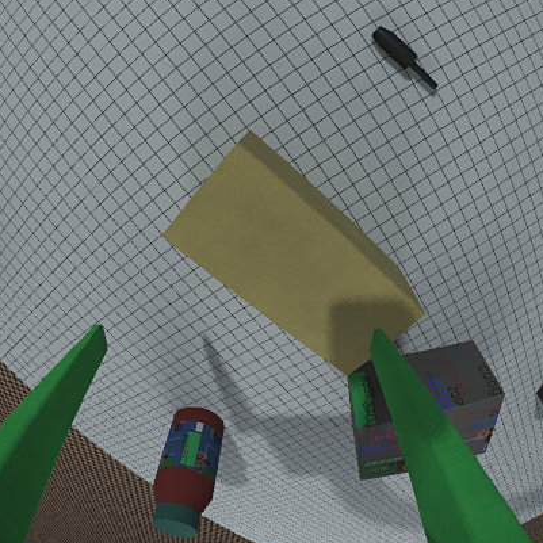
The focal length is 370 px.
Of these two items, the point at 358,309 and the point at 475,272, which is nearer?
the point at 358,309

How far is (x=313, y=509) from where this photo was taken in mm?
344

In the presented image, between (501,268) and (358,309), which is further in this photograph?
(501,268)

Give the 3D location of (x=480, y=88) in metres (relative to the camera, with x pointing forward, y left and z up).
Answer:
(0.158, -0.111, 0.096)

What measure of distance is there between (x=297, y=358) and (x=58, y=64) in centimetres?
23.4

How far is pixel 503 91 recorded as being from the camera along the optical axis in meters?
0.157

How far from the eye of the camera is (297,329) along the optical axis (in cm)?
16.8

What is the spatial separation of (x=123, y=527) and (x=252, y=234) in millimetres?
2632

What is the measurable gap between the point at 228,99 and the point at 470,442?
0.829ft

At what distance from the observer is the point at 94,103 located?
0.555 ft

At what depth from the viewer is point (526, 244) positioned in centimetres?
19.7

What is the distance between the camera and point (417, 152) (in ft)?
0.579

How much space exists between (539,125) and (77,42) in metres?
0.263

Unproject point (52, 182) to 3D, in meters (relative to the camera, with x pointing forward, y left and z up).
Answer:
(0.190, 0.132, 0.053)

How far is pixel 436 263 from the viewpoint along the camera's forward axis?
0.674 feet

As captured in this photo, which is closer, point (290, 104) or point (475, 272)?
point (290, 104)

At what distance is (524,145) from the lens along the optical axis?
16.9 cm
